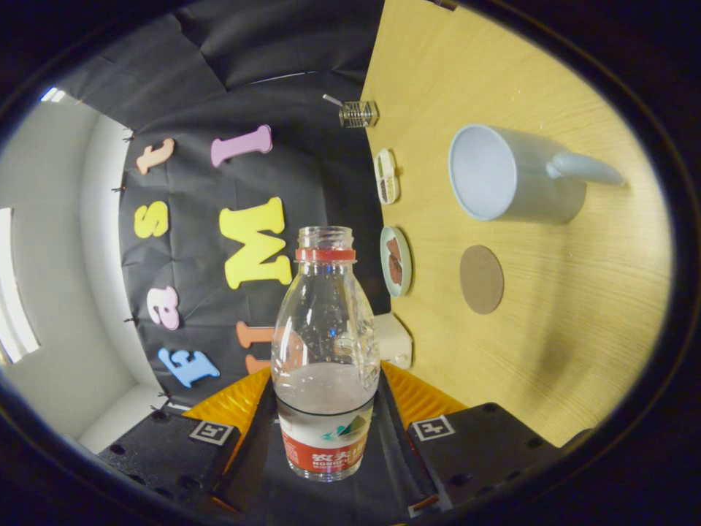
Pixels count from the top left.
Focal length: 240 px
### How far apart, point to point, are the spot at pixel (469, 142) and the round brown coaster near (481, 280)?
Around 207 millimeters

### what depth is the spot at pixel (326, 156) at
Around 796 millimeters

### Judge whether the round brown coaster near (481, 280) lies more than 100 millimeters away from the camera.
Yep

